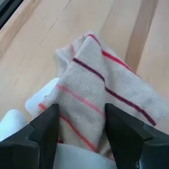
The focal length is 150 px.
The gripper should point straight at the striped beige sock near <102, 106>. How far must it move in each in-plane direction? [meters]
right: 0.013 / up: 0.008
